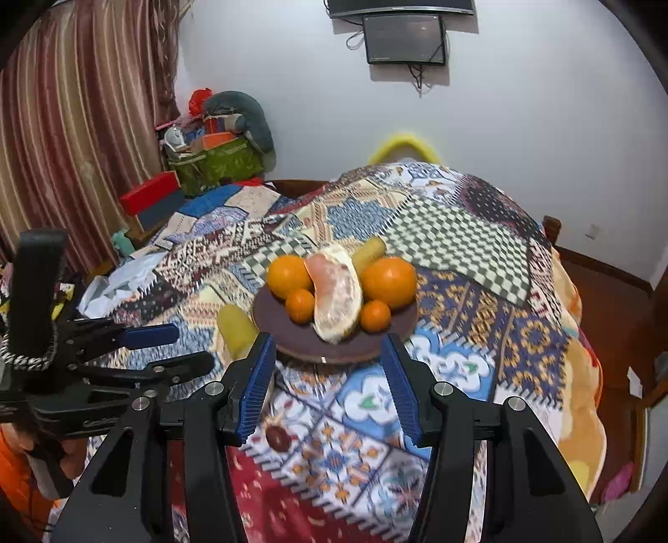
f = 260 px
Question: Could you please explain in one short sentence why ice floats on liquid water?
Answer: Ice floats because it is less dense than liquid water.

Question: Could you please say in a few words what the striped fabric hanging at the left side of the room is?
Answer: A window curtain

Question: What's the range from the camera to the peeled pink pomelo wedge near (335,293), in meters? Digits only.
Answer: 0.271

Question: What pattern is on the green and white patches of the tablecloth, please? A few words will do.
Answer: A checkered pattern

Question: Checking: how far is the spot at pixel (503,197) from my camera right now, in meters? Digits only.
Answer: 0.484

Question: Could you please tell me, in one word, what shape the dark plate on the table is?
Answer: Round

